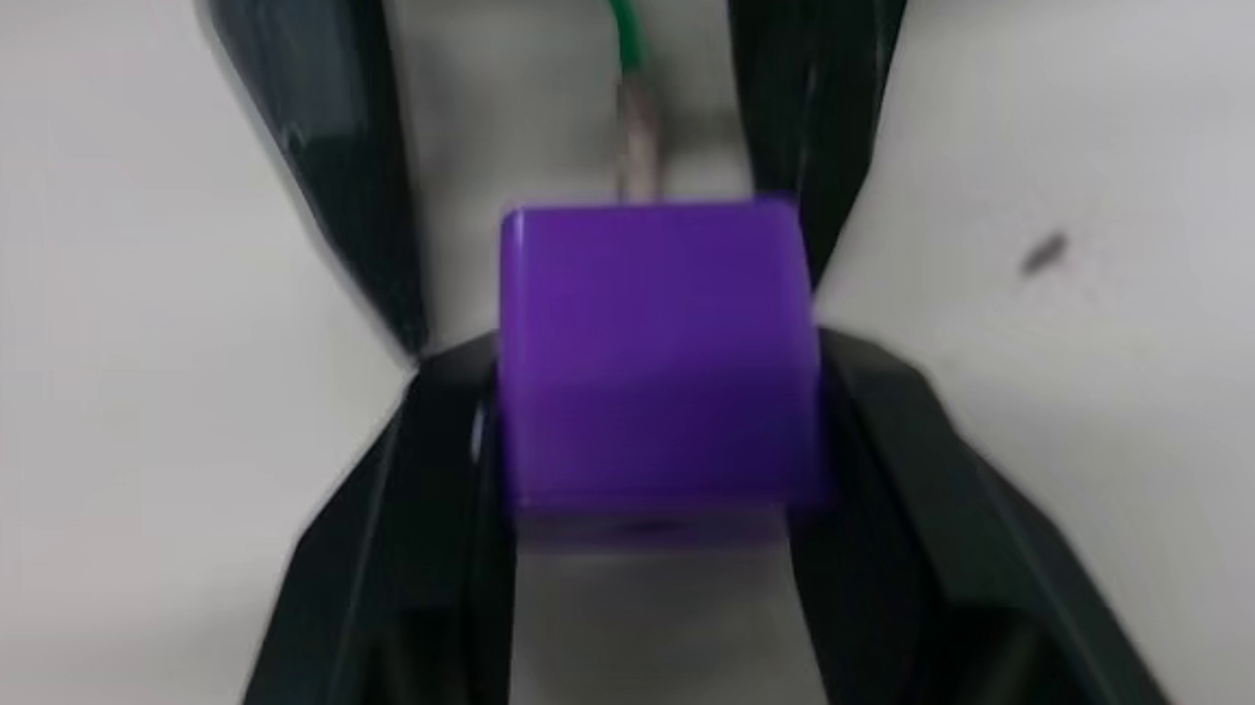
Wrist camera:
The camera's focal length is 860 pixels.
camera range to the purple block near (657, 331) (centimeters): 7.4
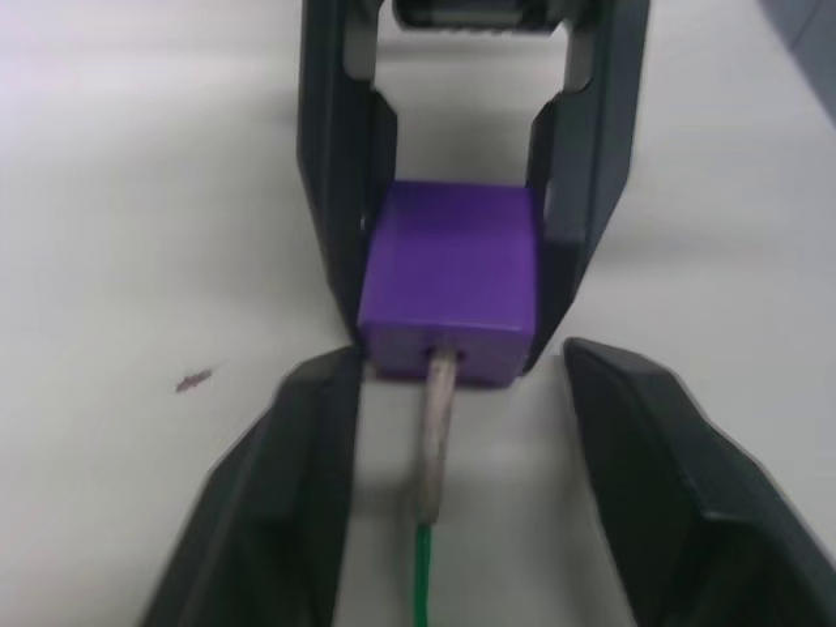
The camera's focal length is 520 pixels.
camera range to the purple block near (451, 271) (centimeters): 8.8
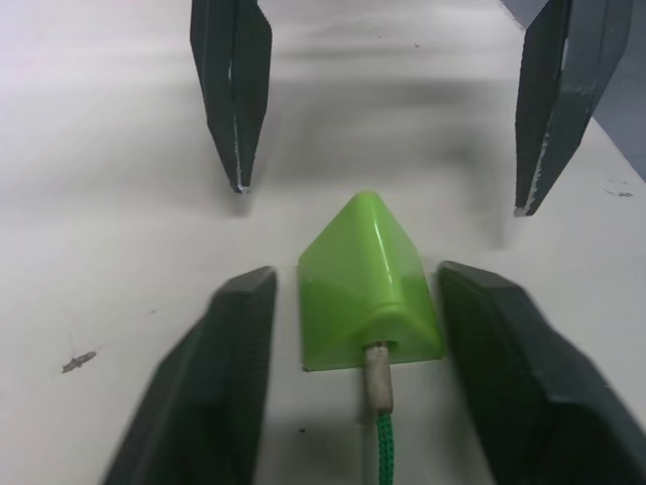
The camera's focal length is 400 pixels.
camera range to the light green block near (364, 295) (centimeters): 7.8
